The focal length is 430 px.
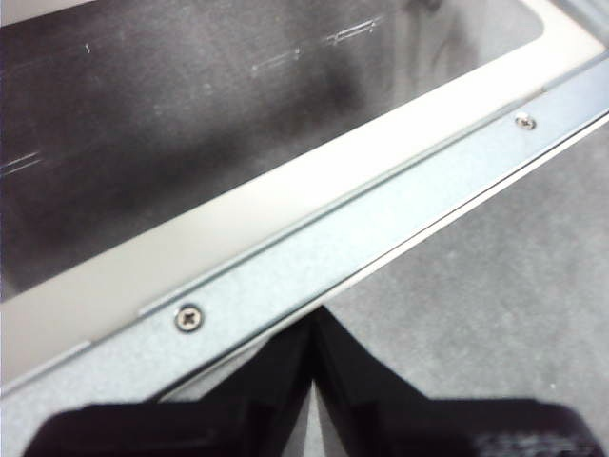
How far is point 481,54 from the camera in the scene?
0.19 m

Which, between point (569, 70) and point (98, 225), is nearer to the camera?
point (569, 70)

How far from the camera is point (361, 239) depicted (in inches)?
4.64

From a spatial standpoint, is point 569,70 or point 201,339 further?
point 569,70

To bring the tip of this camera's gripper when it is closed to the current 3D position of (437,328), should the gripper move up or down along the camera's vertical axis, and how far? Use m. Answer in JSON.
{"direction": "down", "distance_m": 0.030}

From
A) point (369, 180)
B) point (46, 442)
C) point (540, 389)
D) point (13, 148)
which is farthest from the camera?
point (540, 389)

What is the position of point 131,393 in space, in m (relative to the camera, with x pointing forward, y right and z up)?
(0.098, -0.041, -0.037)

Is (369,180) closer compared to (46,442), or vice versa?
(46,442)

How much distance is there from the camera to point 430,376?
243mm

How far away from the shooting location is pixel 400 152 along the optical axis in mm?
133

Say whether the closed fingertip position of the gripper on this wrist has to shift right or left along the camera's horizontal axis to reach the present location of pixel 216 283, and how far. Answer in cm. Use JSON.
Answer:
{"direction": "left", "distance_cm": 2.5}

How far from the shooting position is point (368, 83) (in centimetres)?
22.5

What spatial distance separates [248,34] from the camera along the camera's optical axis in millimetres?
224

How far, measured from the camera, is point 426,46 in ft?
0.70

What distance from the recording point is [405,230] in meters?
0.12

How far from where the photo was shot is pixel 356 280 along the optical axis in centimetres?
11.3

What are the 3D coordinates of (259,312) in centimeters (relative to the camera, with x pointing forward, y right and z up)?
(10.8, -1.3, -2.1)

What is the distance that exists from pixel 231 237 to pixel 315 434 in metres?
0.14

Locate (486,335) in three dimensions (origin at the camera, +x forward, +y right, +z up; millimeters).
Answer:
(258, 104, -63)

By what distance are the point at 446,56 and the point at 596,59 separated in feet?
0.22

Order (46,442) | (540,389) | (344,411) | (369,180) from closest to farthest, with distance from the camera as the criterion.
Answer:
(46,442) → (344,411) → (369,180) → (540,389)

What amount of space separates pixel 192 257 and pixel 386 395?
6.5 cm

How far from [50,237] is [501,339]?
245mm

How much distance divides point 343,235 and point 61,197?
0.14 m

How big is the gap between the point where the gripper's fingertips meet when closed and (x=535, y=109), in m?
0.10

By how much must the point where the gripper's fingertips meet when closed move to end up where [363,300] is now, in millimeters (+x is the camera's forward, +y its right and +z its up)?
(102, 28, -12)

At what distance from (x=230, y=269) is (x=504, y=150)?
3.45 inches
